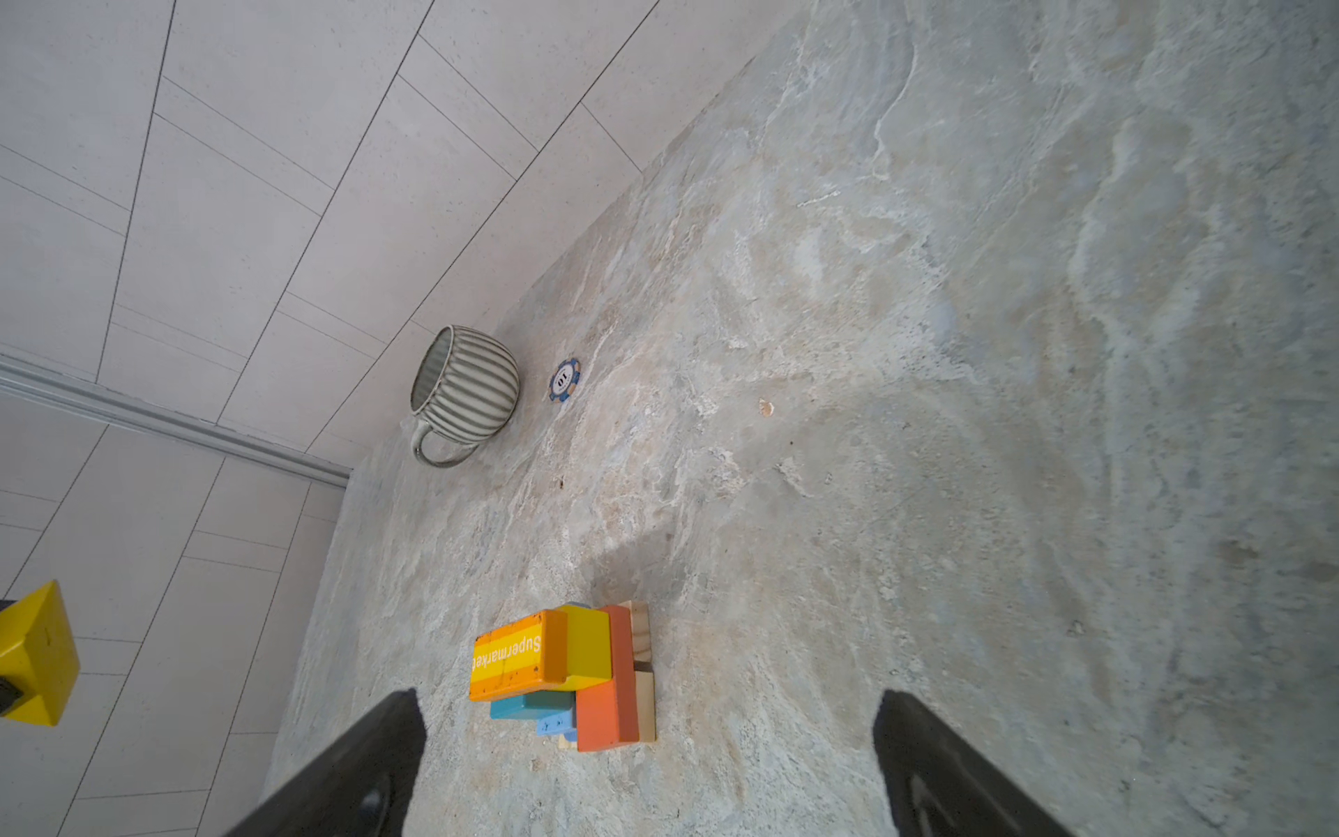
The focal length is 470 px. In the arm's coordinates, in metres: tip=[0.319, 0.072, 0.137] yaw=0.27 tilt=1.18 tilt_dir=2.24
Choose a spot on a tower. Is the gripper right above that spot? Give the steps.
Tower: at (572, 674)
Going straight down, the gripper lands at: (876, 737)
Gap right in the image ≈ -0.107 m
Gap up in the image ≈ 0.025 m
Image right, in the arm's axes = (cos(yaw), sin(yaw)) = (cos(0.27), sin(0.27)) = (0.964, 0.267)
Image up, in the arm's axes = (-sin(yaw), cos(yaw)) = (-0.267, 0.964)
Move = gap right × image right + gap up × image up = -0.107 × (0.964, 0.267) + 0.025 × (-0.267, 0.964) = (-0.110, -0.004) m
Target = tip + move = (0.319, 0.072) + (-0.110, -0.004) = (0.209, 0.068) m
Distance to move = √((-0.110)² + (-0.004)²) = 0.110 m
Lined up (within 0.02 m)? 0.110 ≥ 0.02, so no
